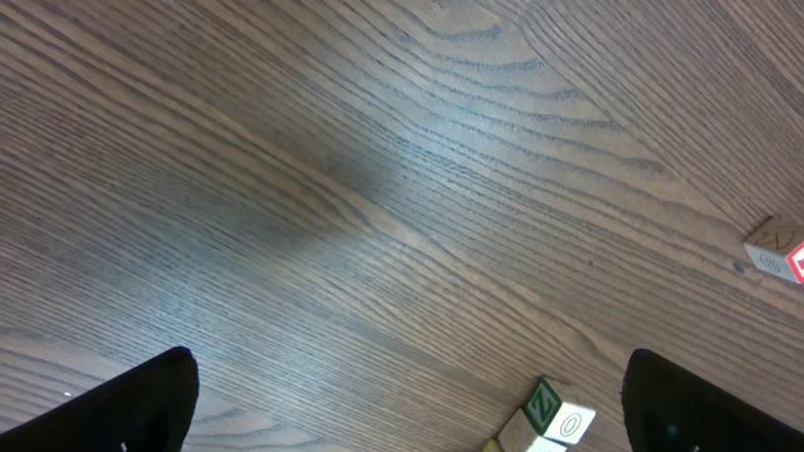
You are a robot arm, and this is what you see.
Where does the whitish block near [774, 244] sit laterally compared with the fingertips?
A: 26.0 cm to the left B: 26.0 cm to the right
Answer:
B
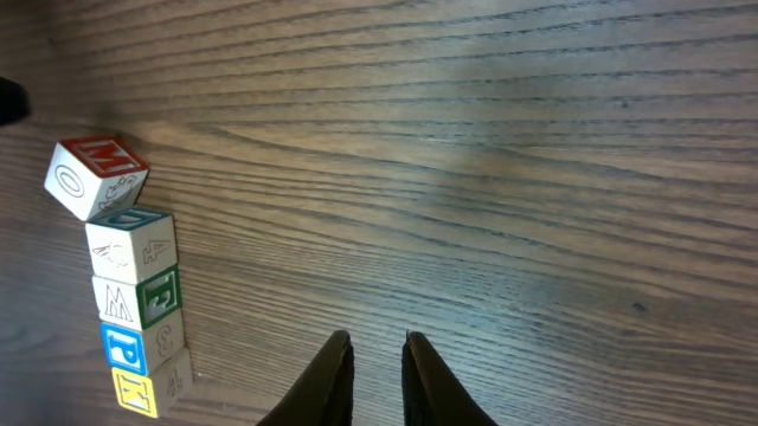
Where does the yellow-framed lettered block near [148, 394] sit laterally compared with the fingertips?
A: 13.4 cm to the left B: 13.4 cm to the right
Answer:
A
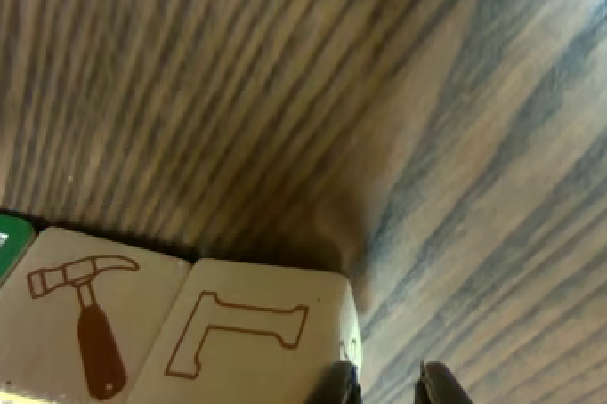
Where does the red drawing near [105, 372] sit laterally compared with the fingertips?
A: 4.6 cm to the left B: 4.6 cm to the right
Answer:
A
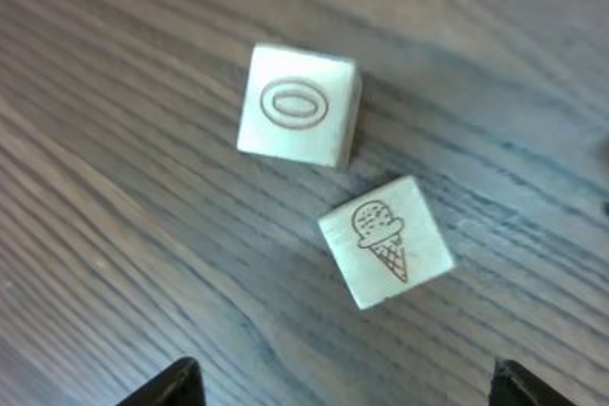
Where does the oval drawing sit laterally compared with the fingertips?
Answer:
1.5 cm to the left
